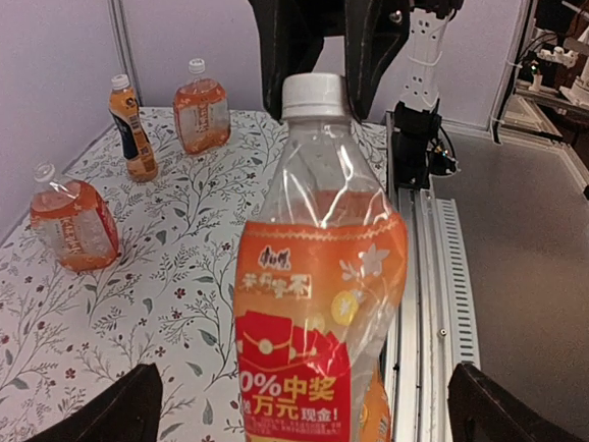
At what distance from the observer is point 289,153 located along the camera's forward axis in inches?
4.81

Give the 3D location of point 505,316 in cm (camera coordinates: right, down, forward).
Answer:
(30.4, 14.0, 42.5)

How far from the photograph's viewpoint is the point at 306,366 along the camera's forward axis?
8.9cm

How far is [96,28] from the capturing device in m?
0.70

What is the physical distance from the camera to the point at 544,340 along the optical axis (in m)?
0.39

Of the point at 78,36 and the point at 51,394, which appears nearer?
the point at 51,394

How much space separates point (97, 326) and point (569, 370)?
668 millimetres

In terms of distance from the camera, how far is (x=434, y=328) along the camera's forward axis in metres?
0.42

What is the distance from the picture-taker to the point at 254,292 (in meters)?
0.09

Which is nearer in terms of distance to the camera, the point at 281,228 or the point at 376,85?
the point at 281,228

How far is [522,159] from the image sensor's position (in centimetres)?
71.4

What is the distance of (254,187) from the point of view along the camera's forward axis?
0.63 m

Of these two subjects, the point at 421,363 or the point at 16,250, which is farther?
the point at 16,250

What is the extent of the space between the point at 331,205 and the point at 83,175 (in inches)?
29.55

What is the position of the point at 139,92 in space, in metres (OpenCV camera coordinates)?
(-0.476, -0.389, 0.937)

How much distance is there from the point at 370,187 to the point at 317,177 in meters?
0.02

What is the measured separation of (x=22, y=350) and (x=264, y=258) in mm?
513

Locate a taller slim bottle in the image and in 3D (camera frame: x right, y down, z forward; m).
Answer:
[131, 129], at (-0.289, -0.160, 0.557)
